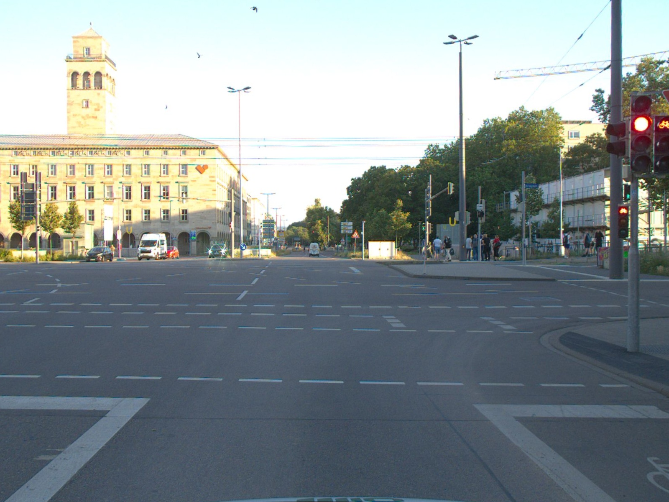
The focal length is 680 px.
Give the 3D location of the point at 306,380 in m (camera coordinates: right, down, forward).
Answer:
(-0.33, 1.43, 7.81)

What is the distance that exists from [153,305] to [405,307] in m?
6.02

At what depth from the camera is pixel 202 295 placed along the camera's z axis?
742 inches

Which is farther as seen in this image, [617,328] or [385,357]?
[617,328]

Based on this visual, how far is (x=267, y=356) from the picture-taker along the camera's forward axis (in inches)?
362

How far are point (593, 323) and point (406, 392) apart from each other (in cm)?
791

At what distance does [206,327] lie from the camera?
12.0m

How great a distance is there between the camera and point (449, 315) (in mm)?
14787

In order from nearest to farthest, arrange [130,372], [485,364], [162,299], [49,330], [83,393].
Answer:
[83,393] → [130,372] → [485,364] → [49,330] → [162,299]

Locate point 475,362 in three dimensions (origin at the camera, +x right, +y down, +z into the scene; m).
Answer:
(1.91, 1.43, 9.21)

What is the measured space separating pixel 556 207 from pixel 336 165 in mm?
40451

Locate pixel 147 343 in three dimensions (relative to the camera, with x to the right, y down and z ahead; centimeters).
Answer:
(-287, 135, 1028)

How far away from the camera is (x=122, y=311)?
14677 mm

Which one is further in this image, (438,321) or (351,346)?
(438,321)

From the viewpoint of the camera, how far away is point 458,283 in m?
23.2

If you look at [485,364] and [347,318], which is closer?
[485,364]

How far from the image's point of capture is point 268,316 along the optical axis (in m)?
14.1

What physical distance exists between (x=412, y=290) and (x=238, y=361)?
39.8 feet

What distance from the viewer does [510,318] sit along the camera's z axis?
1433 centimetres

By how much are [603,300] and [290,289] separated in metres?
8.98

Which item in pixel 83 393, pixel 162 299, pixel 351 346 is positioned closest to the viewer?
pixel 83 393

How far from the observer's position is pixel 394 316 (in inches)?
568

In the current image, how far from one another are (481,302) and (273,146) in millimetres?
23878
